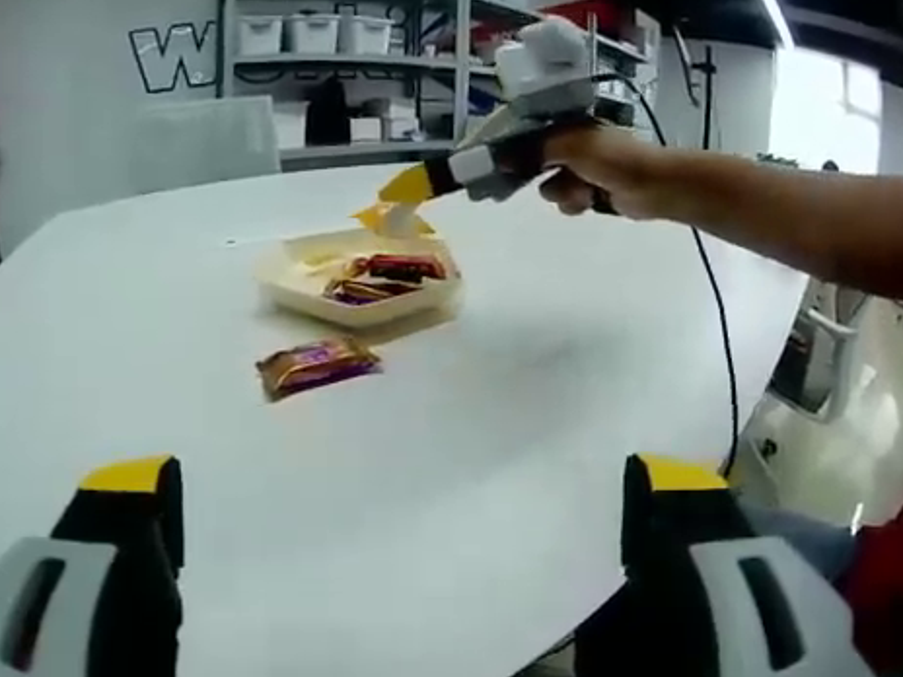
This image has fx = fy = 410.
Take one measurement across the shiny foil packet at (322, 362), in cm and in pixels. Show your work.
Actual size ≈ 8.6 cm
Endpoints: (261, 380), (368, 349)
Size in pixels = √((368 - 261)² + (380 - 349)²) = 111 px
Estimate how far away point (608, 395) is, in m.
0.279
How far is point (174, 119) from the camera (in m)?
1.016
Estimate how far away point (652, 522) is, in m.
0.068
